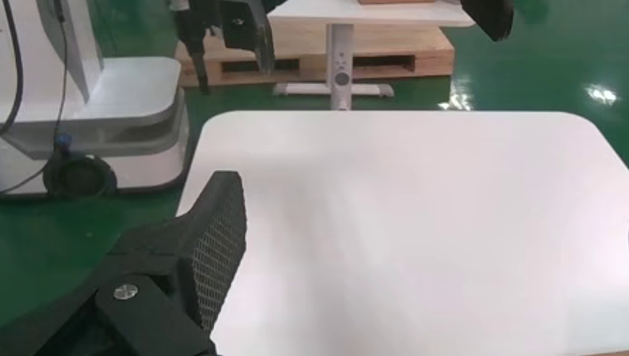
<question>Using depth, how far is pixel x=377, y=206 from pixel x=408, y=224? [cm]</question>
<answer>5.0 cm</answer>
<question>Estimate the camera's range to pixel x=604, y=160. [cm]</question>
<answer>76.8 cm</answer>
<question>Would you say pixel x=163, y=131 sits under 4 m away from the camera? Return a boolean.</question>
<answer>true</answer>
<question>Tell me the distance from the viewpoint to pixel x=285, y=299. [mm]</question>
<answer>634 mm</answer>
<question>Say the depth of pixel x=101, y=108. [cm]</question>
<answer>175.3 cm</answer>
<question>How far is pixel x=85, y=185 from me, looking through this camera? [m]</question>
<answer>1.789 m</answer>
